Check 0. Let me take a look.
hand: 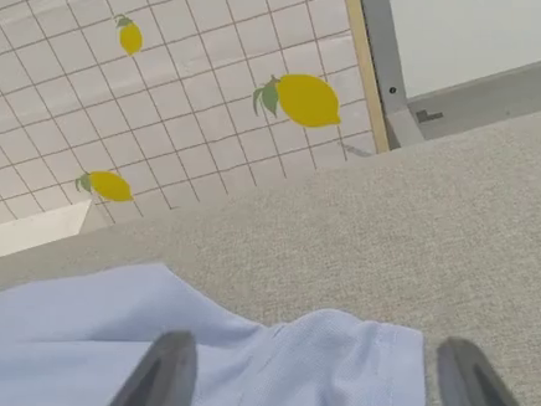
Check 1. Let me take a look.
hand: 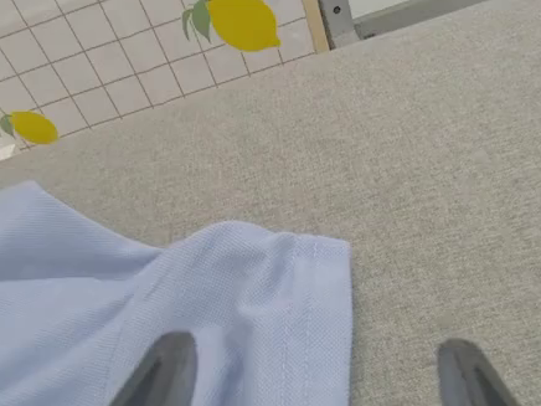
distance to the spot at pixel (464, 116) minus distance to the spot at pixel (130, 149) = -2.6 inches
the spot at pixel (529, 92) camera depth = 10.4 inches
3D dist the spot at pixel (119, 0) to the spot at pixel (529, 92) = 23.7 inches
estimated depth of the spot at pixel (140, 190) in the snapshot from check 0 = 36.2 inches
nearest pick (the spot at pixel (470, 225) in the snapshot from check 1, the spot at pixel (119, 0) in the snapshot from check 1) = the spot at pixel (470, 225) in the snapshot from check 1
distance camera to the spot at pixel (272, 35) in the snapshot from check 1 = 31.4 inches
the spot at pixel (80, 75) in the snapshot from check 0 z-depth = 32.6 inches
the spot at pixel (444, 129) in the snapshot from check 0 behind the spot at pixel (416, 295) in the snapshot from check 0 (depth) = 30.1 inches
